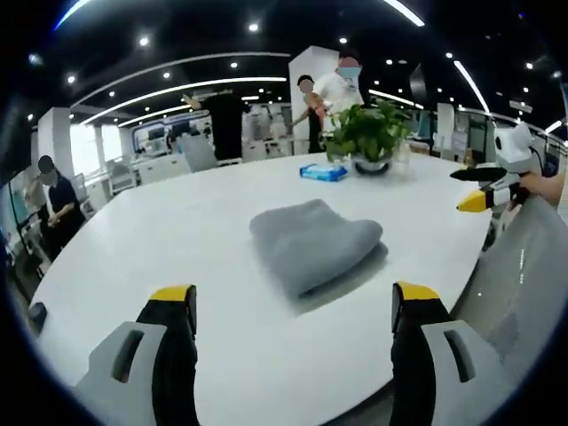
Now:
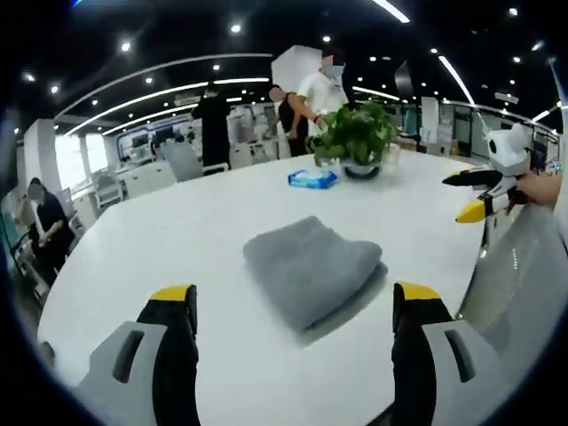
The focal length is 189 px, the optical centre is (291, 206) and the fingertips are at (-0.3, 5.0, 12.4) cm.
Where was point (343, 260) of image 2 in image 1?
[344, 237]
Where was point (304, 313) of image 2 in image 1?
[303, 280]
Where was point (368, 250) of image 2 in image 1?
[369, 228]
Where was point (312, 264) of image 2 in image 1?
[314, 238]
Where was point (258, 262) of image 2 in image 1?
[262, 234]
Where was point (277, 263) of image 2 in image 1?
[280, 235]
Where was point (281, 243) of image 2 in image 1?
[286, 219]
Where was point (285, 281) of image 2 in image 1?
[286, 252]
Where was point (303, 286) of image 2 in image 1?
[302, 256]
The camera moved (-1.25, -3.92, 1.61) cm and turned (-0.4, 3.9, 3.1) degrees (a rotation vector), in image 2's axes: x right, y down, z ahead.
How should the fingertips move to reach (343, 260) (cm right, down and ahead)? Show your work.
In image 1: (344, 237)
Lens distortion: too large to triangulate
Estimated depth ≈ 25.7 cm
Right of the camera ≈ 7.5 cm
Down from the camera ≈ 7.9 cm
From the fingertips = (right, down, depth) - fingertips = (7.5, 7.9, 25.7) - (-0.3, 5.0, 12.4) = (7.8, 2.9, 13.3) cm
Between the fingers? no
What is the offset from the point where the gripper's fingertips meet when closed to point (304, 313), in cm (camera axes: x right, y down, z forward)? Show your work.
In image 1: (303, 280)
Lens distortion: too large to triangulate
Estimated depth ≈ 19.4 cm
Right of the camera ≈ 1.6 cm
Down from the camera ≈ 12.5 cm
From the fingertips = (right, down, depth) - fingertips = (1.6, 12.5, 19.4) - (-0.3, 5.0, 12.4) = (1.9, 7.5, 7.0) cm
Between the fingers? no
